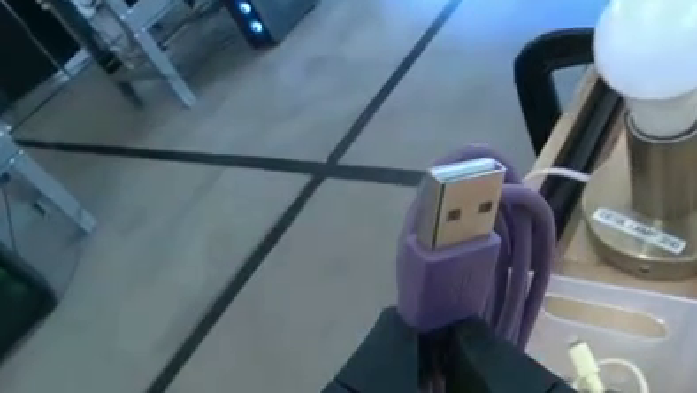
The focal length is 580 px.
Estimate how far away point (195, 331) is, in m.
1.89
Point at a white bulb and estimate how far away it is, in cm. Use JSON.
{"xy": [667, 20], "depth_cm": 24.6}
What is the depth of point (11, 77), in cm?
445.5
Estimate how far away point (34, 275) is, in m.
2.41
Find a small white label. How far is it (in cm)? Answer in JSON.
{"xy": [609, 216], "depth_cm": 34.1}
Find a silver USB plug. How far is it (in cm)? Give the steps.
Pixel: (459, 192)
Edge pixels: (455, 242), (464, 162)
Size in the image = √((464 - 455)² + (242 - 162)²) = 81 px
Physical size ≈ 1.3 cm
Depth = focal length × physical size / size in the image = 580 × 1.3 / 81 = 9.3 cm
